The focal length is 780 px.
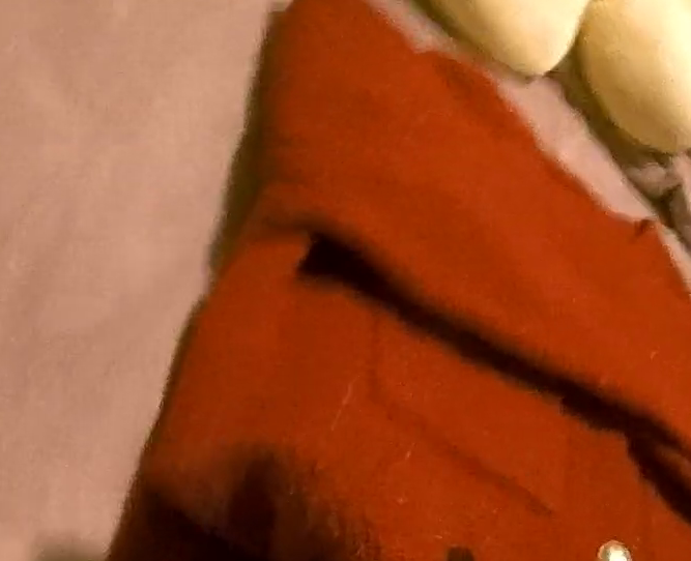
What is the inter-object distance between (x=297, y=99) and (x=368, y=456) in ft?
0.560

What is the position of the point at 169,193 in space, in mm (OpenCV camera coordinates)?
(-70, -36, 305)

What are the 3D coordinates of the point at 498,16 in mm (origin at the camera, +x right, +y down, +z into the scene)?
(117, -210, 581)

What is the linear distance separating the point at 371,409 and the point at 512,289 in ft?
0.368

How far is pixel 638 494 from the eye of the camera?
15.24 inches

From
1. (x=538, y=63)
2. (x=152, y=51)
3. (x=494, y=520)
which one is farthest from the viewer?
(x=538, y=63)

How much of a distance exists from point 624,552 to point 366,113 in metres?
0.243

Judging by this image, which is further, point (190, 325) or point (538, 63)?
point (538, 63)

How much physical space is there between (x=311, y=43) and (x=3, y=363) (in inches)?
9.13

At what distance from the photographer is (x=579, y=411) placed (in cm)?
38.1

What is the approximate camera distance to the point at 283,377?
0.867ft

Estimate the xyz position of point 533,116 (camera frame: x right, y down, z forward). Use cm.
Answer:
(14.7, -13.3, 60.2)

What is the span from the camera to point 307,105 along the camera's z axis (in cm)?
35.3

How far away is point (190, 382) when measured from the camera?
0.796 ft

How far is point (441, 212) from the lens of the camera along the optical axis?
0.354 metres

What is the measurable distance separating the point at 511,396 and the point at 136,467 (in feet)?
0.611

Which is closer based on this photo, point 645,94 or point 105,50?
point 105,50

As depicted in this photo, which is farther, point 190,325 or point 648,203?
point 648,203

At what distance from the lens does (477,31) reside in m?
0.589

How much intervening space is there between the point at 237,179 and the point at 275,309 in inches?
3.19

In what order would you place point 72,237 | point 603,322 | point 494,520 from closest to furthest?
1. point 72,237
2. point 494,520
3. point 603,322

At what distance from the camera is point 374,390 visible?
0.950ft

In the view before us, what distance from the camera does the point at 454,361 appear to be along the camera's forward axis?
33.4cm
